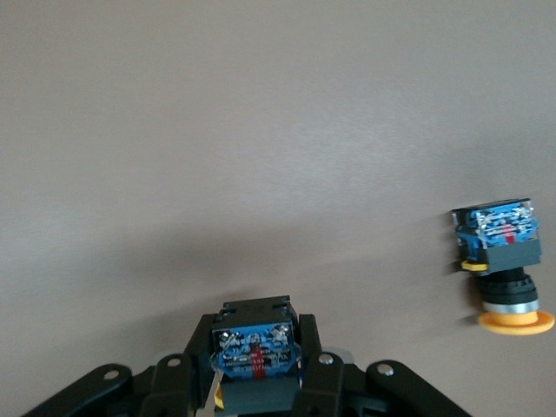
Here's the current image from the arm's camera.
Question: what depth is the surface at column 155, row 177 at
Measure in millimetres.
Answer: approximately 217 mm

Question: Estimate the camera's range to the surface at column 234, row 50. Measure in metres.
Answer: approximately 0.215 m

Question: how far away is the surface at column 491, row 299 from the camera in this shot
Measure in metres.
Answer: approximately 0.200 m

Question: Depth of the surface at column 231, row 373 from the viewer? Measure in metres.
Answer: approximately 0.132 m

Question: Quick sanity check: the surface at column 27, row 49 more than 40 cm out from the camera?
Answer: no

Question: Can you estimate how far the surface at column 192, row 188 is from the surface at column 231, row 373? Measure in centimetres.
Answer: approximately 12.2 cm

